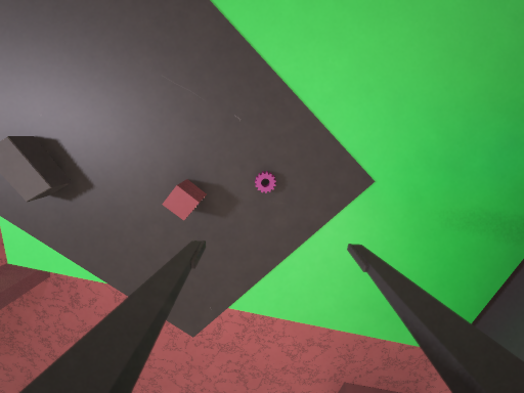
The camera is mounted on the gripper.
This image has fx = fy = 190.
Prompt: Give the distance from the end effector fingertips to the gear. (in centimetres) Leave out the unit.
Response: 13.3

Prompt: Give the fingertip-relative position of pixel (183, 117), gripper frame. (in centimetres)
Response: left 9.7; up 7.6; forward 14.4

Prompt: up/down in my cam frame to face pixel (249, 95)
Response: up

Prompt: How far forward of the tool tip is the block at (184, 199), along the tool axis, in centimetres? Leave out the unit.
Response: 11.4

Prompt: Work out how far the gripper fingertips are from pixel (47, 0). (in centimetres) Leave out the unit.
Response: 31.9

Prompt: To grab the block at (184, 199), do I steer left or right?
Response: left

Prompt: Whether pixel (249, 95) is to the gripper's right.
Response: no

